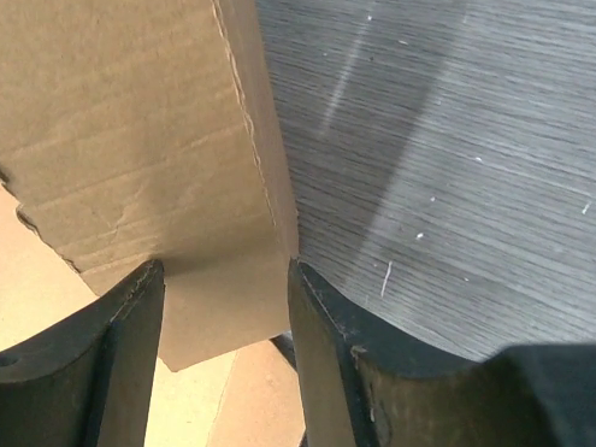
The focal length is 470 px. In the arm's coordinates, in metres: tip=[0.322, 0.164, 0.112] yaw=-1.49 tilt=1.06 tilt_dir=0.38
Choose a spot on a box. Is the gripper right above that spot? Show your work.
Box: pixel (81, 56)
Where the gripper would land: (226, 268)
Gap right in the picture ≈ 0.005 m (as if seen from straight overhead; perspective puts the point's pixel left of the landing spot)
Gap up in the picture ≈ 0.043 m
Picture right, in the arm's axes = (cos(yaw), sin(yaw)) = (cos(-1.49), sin(-1.49)) = (0.081, -0.997)
Picture up, in the arm's axes = (-sin(yaw), cos(yaw)) = (0.997, 0.081)
Move = gap right × picture right + gap up × picture up = 0.005 × (0.081, -0.997) + 0.043 × (0.997, 0.081) = (0.043, -0.002) m
Goal = tip + move = (0.322, 0.164) + (0.043, -0.002) = (0.365, 0.162) m
Distance to move = √(0.043² + (-0.002)²) = 0.043 m
Lined up (within 0.02 m)? 0.043 ≥ 0.02, so no
